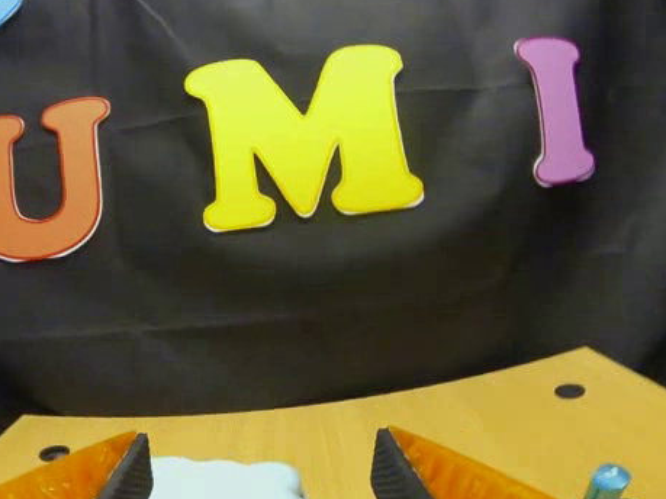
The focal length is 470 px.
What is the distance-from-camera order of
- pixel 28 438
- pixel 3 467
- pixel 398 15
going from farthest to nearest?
pixel 398 15, pixel 28 438, pixel 3 467

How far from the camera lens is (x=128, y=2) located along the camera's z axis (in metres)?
0.648

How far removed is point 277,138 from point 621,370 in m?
0.746

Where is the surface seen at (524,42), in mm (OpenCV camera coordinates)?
(368, -427, 733)

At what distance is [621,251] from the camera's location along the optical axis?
77.7 centimetres

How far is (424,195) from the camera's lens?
0.733 meters

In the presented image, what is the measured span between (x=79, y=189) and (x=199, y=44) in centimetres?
33.6

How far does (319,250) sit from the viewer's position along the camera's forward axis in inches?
28.15

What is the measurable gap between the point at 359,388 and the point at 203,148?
0.523m

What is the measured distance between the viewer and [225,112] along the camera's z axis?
0.685m

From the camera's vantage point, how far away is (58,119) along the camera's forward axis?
0.651 m

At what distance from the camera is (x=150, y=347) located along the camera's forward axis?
703 mm

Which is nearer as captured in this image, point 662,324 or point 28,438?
point 28,438

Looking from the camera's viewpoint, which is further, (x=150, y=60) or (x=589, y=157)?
(x=589, y=157)

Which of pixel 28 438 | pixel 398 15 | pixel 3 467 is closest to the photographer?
pixel 3 467

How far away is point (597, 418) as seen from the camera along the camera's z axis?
22.18 inches

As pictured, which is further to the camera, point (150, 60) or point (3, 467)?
point (150, 60)

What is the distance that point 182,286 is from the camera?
70.5cm

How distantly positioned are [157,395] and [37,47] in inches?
29.42

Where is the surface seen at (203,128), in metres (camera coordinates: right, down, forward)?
(-0.200, -0.218, 0.688)

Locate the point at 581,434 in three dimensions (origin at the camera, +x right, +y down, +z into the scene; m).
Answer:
(0.354, 0.287, 0.534)

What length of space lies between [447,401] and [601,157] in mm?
578

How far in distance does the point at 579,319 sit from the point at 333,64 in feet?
2.309
